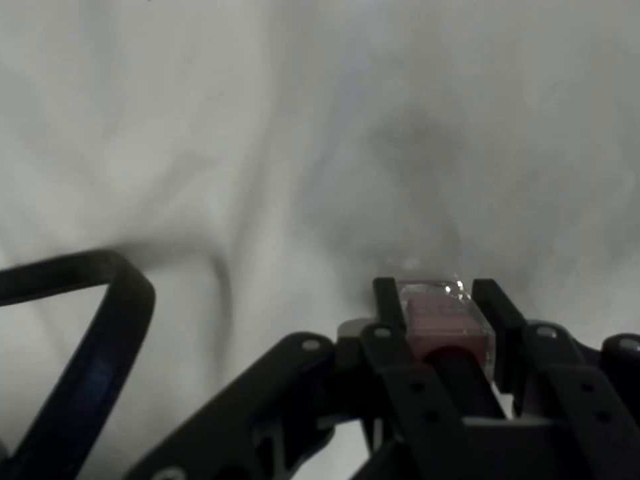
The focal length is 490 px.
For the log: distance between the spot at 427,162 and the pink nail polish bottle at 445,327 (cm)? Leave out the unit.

6.2

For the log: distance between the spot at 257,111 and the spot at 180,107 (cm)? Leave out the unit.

2.8

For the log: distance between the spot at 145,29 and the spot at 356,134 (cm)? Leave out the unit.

8.1

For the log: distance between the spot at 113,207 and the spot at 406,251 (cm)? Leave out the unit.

11.3

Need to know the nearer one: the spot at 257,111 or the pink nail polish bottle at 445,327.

pink nail polish bottle at 445,327

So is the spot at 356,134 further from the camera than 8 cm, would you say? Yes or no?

Yes

